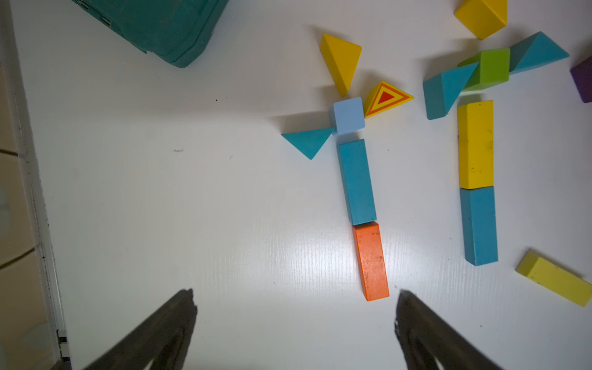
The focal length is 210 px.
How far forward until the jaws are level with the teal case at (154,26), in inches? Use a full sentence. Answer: The remaining forward travel before the fingers are even with the teal case at (154,26) is 6.0 inches.
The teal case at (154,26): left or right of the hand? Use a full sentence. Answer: Horizontally, the teal case at (154,26) is offset from the gripper to the left.
